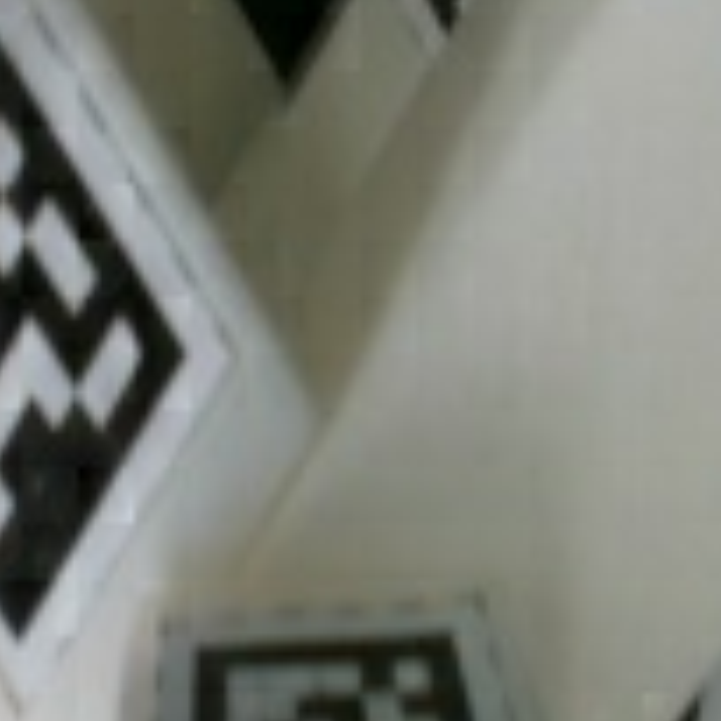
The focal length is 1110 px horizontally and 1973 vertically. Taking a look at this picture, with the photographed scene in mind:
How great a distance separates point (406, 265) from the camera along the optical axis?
0.281 ft

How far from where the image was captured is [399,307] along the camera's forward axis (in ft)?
0.277

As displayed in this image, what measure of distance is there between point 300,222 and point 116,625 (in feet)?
0.222

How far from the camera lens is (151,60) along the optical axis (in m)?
0.171

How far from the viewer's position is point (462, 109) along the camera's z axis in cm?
9.1

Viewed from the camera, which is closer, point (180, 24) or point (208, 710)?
point (208, 710)

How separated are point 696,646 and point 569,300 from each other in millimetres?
19

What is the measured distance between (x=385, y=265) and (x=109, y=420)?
0.89 inches

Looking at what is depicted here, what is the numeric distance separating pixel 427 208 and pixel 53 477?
0.031 m

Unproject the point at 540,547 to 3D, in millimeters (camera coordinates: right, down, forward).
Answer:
(14, 8, 87)

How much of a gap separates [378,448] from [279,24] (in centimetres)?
10.3

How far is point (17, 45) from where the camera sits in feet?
0.256

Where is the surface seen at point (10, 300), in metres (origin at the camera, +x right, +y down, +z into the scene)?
(-0.026, -0.003, 0.081)

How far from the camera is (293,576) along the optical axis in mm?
86

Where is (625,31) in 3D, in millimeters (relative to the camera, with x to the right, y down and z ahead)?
(18, -13, 81)

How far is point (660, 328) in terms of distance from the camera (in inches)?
3.34

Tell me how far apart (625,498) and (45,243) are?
0.045 metres

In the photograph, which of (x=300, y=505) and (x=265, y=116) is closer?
(x=300, y=505)

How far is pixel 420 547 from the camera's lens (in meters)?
0.086

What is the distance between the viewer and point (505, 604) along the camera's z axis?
87mm

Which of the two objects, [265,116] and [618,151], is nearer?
[618,151]
